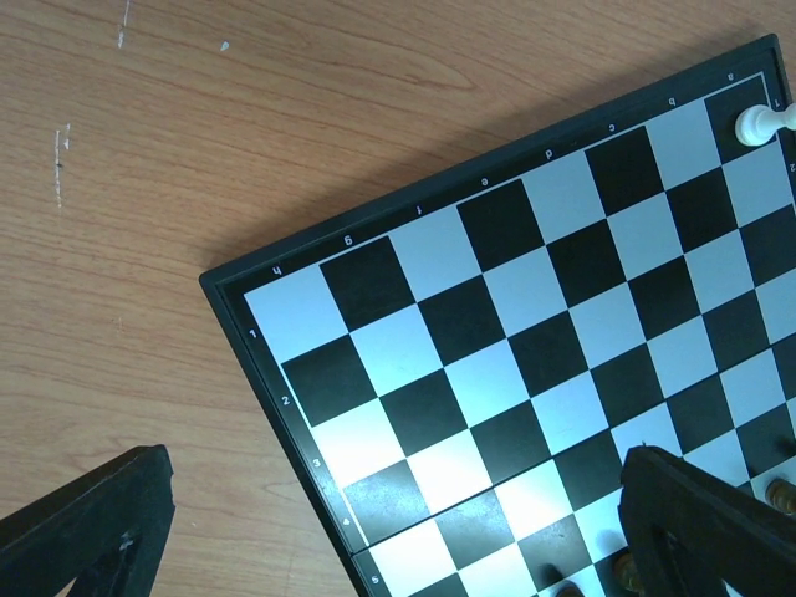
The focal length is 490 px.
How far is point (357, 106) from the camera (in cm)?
21.2
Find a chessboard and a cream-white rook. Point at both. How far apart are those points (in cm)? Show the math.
Chessboard: pixel (460, 351), depth ≈ 21.6 cm
Cream-white rook: pixel (759, 123), depth ≈ 21.5 cm
Difference across the image ≈ 16.8 cm
Depth difference = 21.6 - 21.5 = 0.1 cm
Distance = √(difference across the image² + depth difference²) = √(16.8² + 0.1²) = 16.8 cm
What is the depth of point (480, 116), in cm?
22.1
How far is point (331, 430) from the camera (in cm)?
21.1
